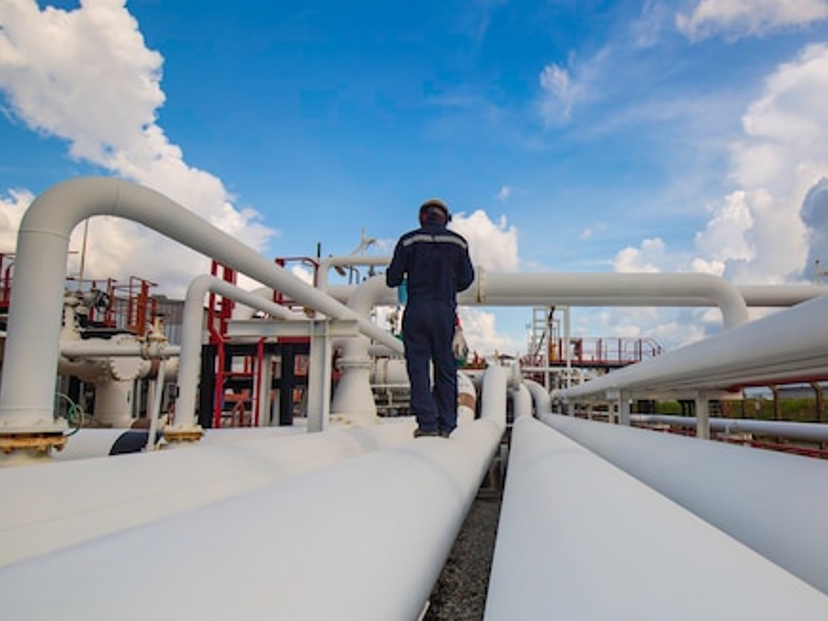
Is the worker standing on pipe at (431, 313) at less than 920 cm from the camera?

Yes

